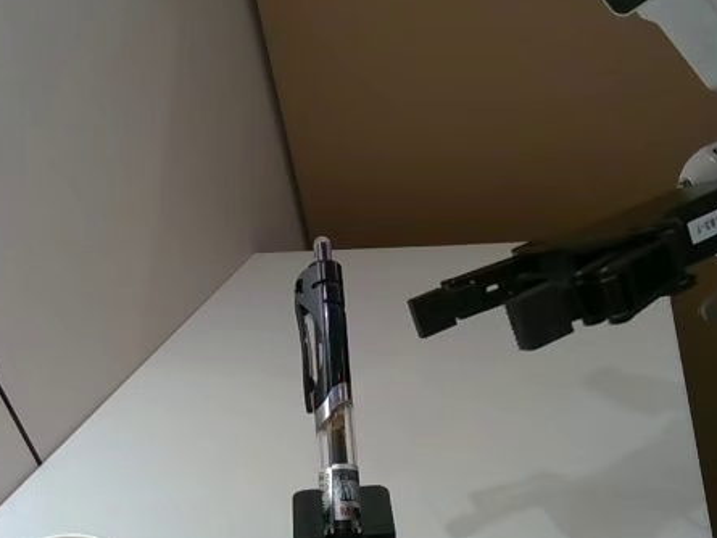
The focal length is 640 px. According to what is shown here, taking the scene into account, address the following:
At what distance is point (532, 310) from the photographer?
20.7 centimetres

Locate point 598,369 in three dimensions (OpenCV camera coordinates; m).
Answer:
(0.198, 0.084, 0.537)

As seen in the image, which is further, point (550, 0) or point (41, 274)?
point (550, 0)

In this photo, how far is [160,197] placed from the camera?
2.242 ft

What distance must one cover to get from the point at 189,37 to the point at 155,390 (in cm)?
40.6

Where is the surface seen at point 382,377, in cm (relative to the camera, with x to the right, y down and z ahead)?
(2.1, 9.7, 56.7)

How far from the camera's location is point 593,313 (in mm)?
211

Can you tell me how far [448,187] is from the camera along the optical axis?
33.34 inches

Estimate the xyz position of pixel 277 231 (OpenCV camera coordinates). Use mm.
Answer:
(-120, -55, 937)

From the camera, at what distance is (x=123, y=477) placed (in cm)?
48.9

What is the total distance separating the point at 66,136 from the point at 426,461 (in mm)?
418

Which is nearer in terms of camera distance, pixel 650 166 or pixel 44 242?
pixel 44 242

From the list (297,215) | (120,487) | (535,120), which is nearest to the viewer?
(120,487)

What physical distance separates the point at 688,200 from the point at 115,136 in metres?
0.520

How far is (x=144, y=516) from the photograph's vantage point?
0.446 meters

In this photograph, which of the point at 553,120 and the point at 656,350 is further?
the point at 553,120

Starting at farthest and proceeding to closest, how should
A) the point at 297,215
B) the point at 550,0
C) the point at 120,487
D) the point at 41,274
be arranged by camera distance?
the point at 297,215, the point at 550,0, the point at 41,274, the point at 120,487

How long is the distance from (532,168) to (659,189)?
14.4 cm

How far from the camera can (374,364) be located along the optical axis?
58.6 centimetres

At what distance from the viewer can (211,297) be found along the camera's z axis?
774mm

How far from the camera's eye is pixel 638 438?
454mm

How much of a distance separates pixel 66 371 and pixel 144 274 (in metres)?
0.140

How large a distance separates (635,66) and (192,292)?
0.550m
